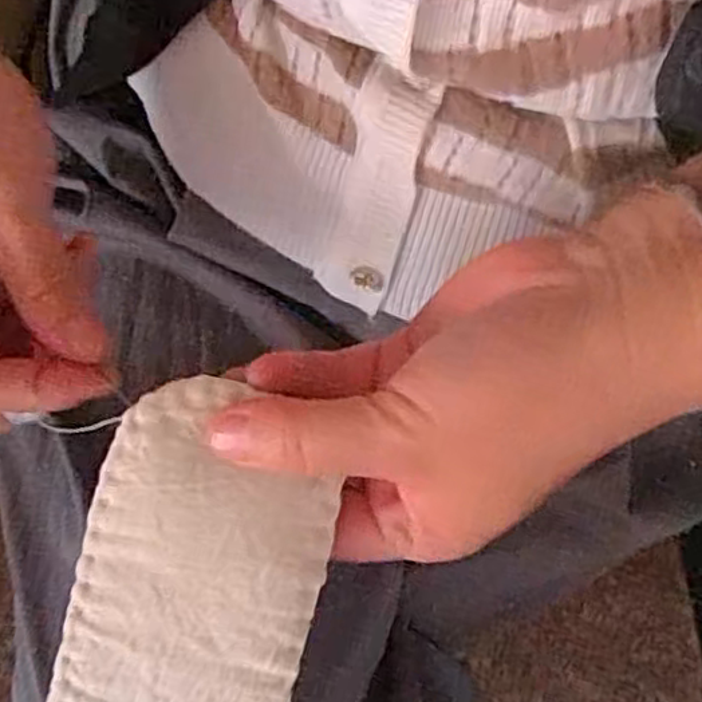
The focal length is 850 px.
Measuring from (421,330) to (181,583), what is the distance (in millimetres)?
99

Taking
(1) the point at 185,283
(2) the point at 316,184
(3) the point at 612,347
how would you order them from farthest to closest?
(1) the point at 185,283
(2) the point at 316,184
(3) the point at 612,347

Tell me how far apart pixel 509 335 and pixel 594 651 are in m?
0.820

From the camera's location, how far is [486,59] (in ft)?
0.655

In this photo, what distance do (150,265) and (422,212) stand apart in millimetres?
120

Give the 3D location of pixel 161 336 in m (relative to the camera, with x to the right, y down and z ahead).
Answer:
(-0.074, -0.005, 0.331)

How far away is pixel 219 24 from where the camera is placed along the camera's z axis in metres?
0.275

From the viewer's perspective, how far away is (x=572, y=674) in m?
0.910

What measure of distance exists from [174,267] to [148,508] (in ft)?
0.439

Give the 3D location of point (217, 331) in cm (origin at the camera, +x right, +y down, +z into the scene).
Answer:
(-5.2, -0.7, 33.0)

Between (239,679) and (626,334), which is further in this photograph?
(239,679)

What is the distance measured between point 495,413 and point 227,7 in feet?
0.516

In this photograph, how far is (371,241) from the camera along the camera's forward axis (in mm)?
289

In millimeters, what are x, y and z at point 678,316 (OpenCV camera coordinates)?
(74, -7, 197)

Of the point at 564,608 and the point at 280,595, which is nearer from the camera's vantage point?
the point at 280,595

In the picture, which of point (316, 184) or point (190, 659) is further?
point (316, 184)

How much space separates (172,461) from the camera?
0.224 m

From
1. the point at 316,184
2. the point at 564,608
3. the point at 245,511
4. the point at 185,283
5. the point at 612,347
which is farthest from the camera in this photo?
the point at 564,608

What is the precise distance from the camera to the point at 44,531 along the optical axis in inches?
12.32

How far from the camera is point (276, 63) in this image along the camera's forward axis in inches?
10.47

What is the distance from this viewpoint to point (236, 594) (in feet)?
0.739

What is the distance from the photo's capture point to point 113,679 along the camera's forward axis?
23.3 cm

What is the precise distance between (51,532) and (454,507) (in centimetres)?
17.1
